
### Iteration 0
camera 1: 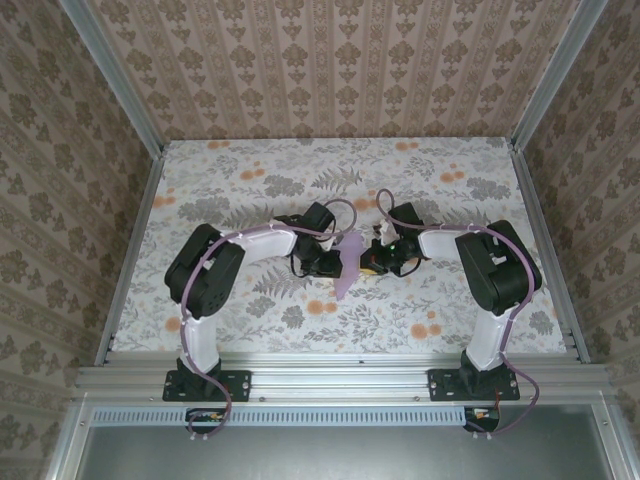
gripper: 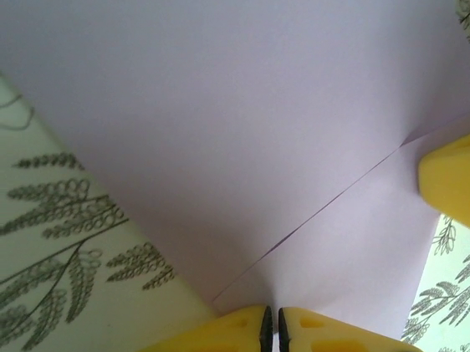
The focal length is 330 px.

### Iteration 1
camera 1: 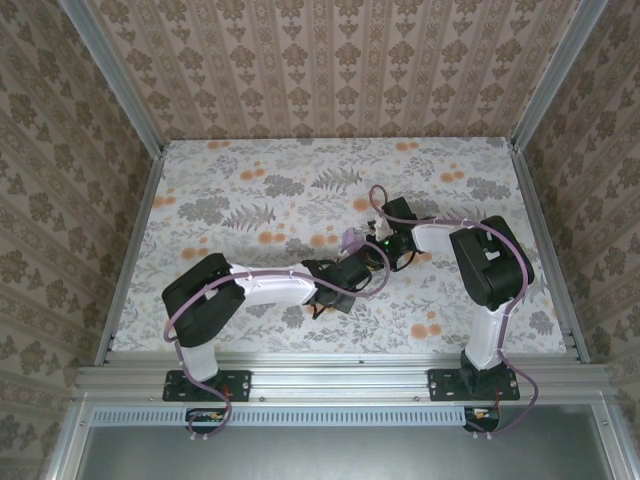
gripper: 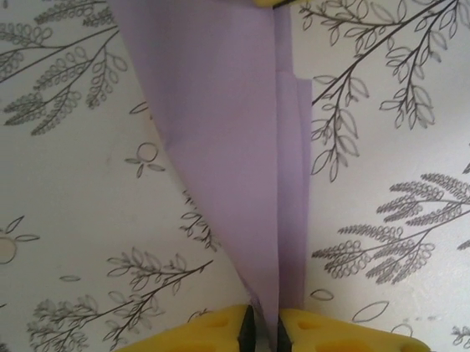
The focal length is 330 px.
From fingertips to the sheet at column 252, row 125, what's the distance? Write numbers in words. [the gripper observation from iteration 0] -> Six centimetres.
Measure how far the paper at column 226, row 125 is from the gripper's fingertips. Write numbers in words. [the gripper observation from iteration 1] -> Six centimetres.
